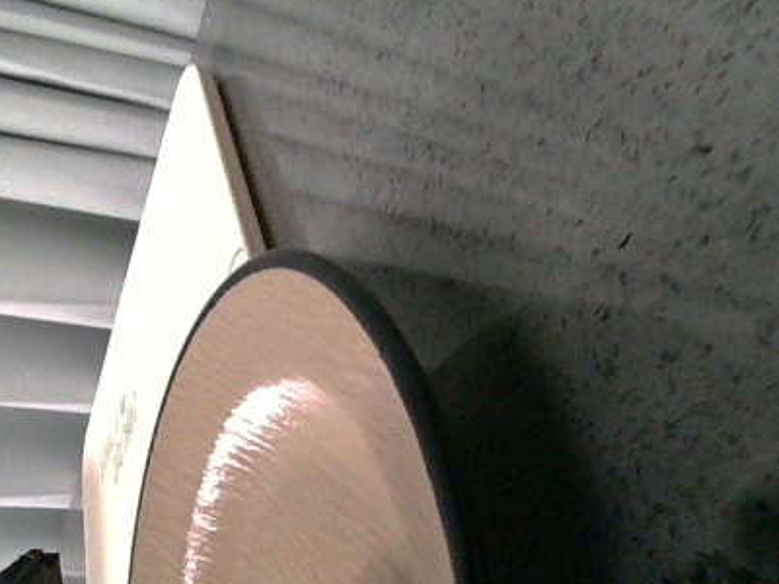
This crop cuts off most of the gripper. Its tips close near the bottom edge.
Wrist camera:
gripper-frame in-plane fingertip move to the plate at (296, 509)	Left 0.8 cm and down 7.5 cm.
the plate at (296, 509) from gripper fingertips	13.4 cm.
